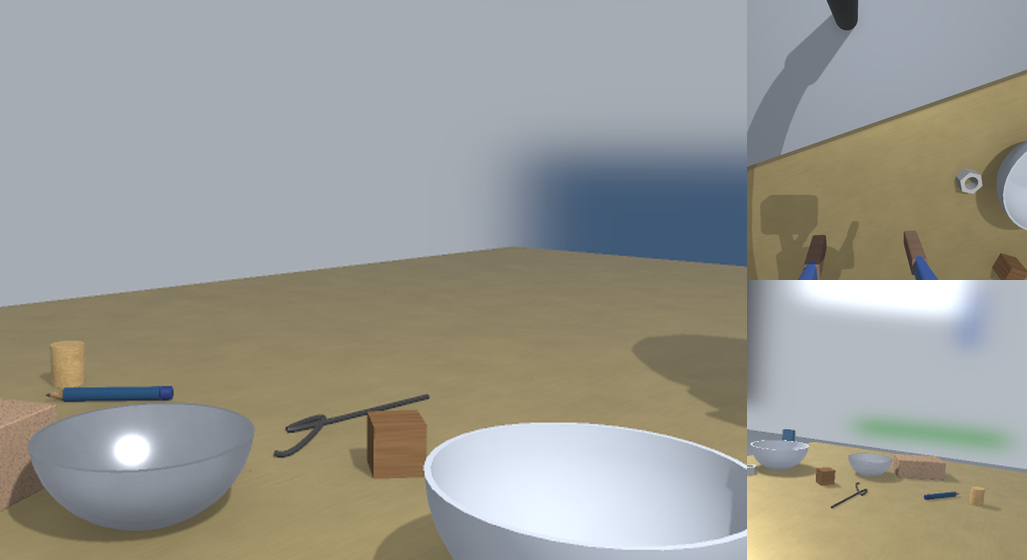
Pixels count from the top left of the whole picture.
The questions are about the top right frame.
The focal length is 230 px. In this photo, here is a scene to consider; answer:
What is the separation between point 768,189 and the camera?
0.34m

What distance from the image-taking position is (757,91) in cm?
92.3

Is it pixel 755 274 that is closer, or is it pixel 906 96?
pixel 755 274

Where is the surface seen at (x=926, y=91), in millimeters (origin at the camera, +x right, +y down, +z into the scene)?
(171, -212, 1013)

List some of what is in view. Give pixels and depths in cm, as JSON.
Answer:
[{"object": "block", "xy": [1009, 270], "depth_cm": 39.6}, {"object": "nut", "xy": [972, 184], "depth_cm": 36.9}]

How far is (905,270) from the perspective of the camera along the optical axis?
410mm

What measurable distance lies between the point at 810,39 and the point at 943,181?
0.80 meters

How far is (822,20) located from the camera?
0.88 meters

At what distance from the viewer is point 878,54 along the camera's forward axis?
945 mm

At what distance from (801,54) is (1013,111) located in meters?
0.82

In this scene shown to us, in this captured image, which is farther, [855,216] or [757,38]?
[757,38]

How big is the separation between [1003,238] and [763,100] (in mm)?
950

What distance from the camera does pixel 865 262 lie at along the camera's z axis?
1.297 feet

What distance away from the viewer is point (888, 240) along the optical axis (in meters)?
0.39

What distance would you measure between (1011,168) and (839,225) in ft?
0.87

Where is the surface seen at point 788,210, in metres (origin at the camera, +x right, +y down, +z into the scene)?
(-0.153, 0.109, 0.351)

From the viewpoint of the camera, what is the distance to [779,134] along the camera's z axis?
0.98 meters

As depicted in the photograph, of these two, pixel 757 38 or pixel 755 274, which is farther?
pixel 757 38
